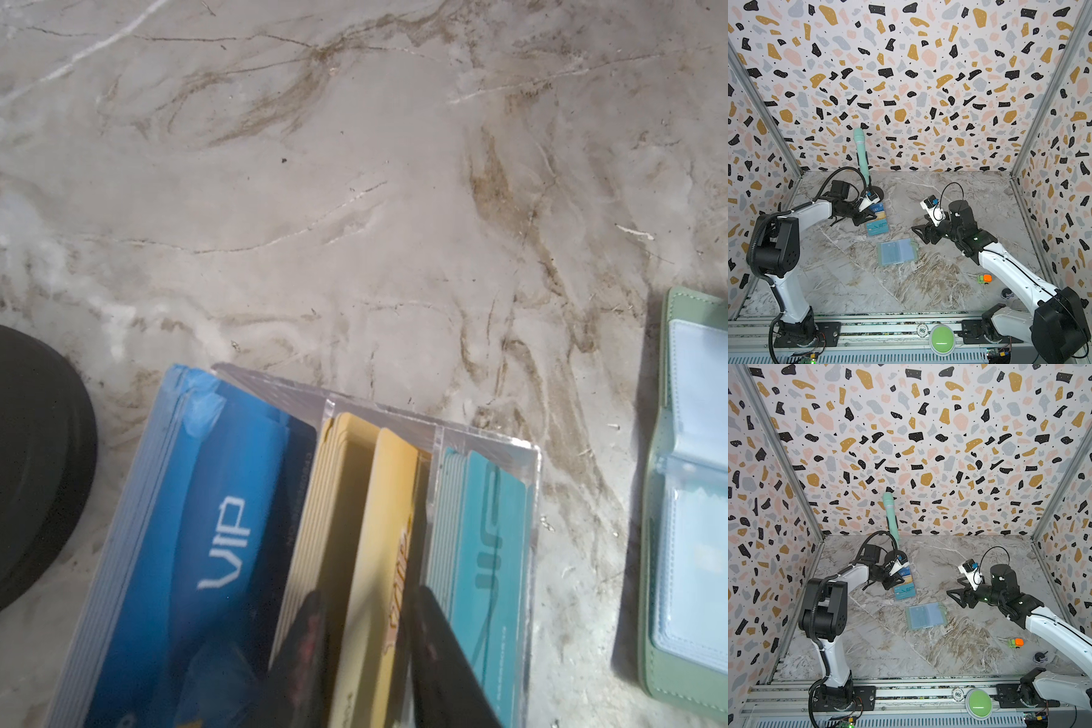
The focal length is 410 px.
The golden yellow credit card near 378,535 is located 19 mm from the end effector's fingertips.
